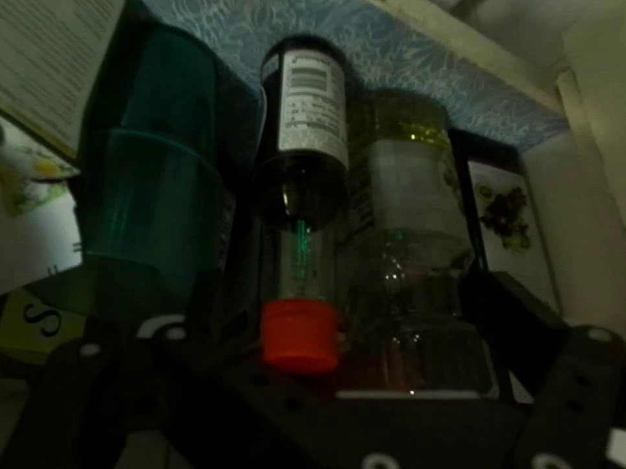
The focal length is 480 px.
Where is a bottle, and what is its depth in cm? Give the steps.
Location: (302, 150)
Opposite edges: (262, 133), (346, 133)
Apparent size = 346 - 262 = 84 px
Physical size ≈ 4.0 cm
Depth = focal length · physical size / apparent size = 480 · 4.0 / 84 = 22.9 cm
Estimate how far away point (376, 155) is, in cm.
25.8
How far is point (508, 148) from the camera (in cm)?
31.4
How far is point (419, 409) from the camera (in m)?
0.093
